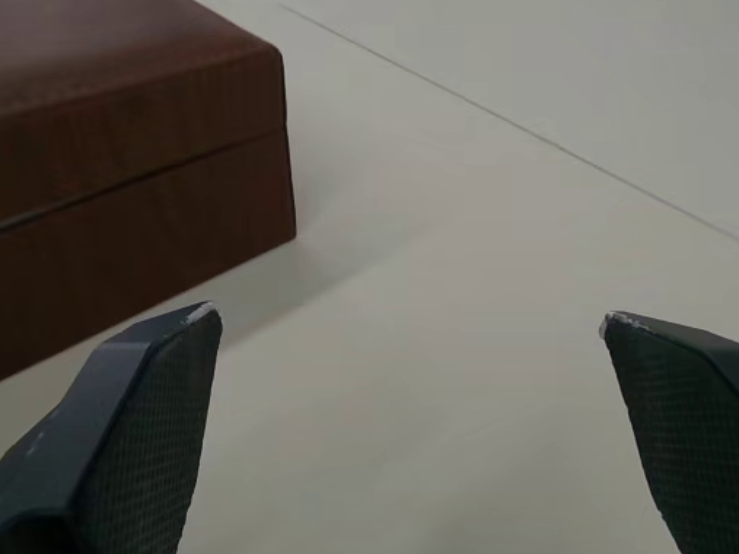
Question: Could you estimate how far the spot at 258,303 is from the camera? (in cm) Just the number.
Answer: 20.0

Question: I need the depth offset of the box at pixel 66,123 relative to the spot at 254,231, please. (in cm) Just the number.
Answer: -6.6

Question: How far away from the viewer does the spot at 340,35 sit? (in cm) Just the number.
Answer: 37.0

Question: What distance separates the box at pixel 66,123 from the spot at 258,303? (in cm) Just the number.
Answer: 8.4

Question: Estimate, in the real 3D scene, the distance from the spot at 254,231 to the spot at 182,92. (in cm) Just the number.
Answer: 6.1

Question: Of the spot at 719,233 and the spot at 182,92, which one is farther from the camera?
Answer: spot at 719,233

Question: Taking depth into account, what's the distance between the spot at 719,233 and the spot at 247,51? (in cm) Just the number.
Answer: 19.9

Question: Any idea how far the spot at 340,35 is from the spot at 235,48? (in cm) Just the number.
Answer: 21.8

